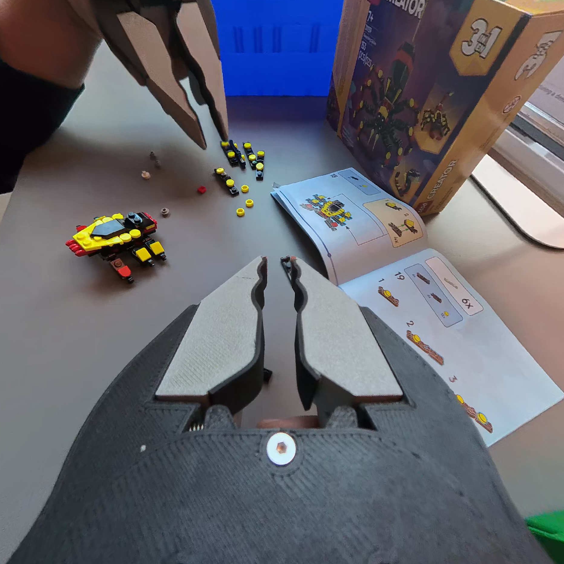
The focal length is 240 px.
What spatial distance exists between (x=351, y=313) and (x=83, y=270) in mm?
231

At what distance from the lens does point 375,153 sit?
0.251m

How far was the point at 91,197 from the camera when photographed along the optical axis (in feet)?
0.831

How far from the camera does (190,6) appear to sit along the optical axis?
20.2cm

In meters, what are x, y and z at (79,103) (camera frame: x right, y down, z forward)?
(-0.291, -0.256, 0.347)

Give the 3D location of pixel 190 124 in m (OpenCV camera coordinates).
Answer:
(-0.084, -0.145, 0.223)

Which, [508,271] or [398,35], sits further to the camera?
[508,271]

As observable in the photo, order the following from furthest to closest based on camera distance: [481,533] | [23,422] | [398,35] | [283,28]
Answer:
[283,28] → [398,35] → [23,422] → [481,533]

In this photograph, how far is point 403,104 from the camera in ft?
0.660

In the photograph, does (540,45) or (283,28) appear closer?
(540,45)

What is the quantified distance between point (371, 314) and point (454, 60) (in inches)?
7.21

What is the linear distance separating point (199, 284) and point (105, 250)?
0.258ft

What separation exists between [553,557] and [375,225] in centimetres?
20.0

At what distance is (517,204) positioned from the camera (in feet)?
0.813

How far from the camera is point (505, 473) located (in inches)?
5.61

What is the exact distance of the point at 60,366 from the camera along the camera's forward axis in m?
0.170

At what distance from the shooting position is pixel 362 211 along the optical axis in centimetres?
22.2

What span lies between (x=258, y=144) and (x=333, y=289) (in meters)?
0.269

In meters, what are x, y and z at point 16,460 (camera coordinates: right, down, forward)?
(-0.158, 0.106, 0.143)

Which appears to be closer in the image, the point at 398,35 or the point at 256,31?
the point at 398,35

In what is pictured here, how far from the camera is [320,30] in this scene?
290 millimetres

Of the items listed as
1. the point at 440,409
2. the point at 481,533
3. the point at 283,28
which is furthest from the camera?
the point at 283,28

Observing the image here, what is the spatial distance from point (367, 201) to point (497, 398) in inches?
7.12
